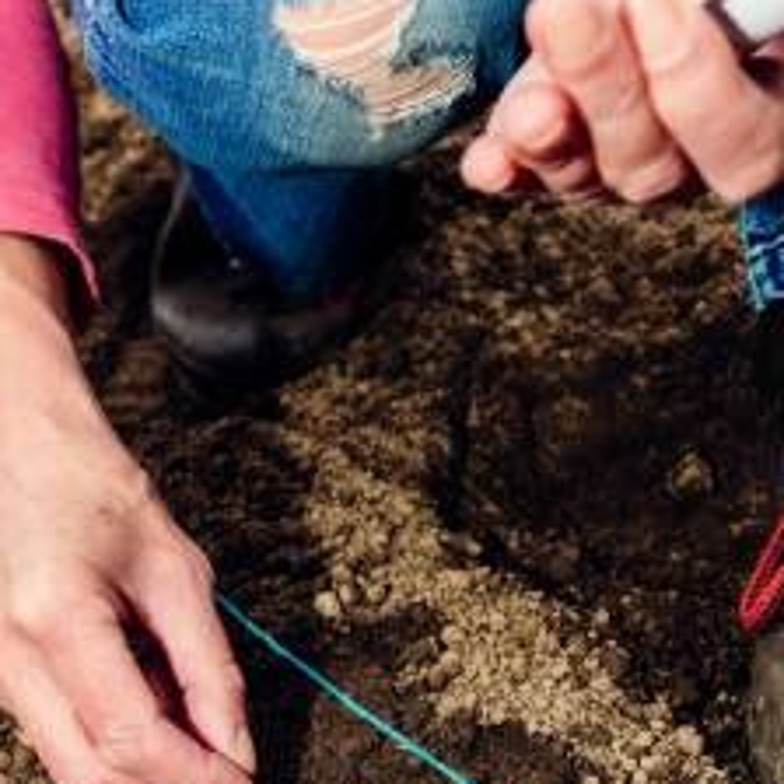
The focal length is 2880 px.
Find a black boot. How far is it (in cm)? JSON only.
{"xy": [236, 309], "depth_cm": 112.2}
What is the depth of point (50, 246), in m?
0.898
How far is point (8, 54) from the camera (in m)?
0.893
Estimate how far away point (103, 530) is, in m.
0.839
